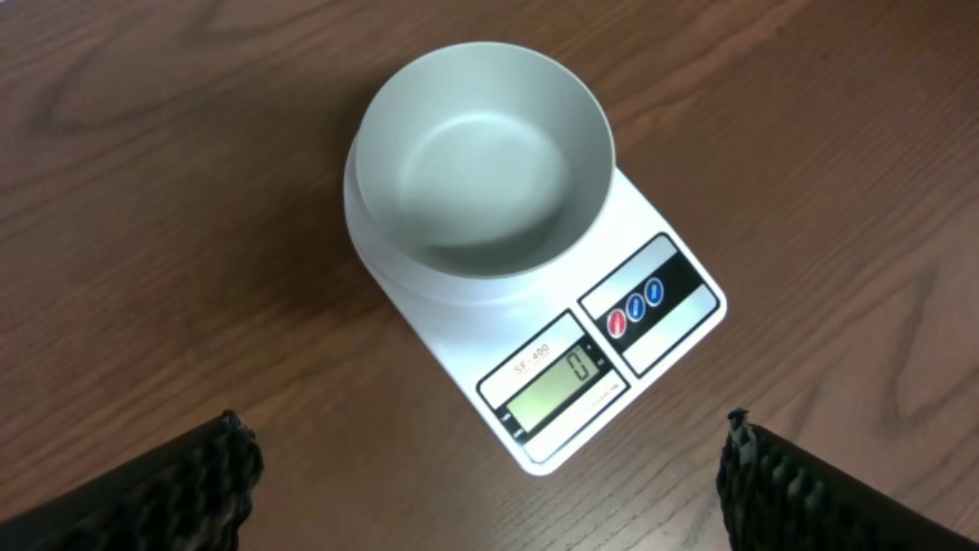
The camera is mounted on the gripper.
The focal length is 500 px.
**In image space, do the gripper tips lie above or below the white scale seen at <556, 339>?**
below

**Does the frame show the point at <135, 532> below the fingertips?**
yes

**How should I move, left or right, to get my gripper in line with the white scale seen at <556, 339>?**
right

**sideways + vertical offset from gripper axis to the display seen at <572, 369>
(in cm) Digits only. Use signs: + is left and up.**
[-4.4, -9.3]

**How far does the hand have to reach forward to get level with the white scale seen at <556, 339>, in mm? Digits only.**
159

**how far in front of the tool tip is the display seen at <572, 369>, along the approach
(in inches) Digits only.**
5.9

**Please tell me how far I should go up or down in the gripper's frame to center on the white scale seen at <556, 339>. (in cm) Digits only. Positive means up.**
-7.9

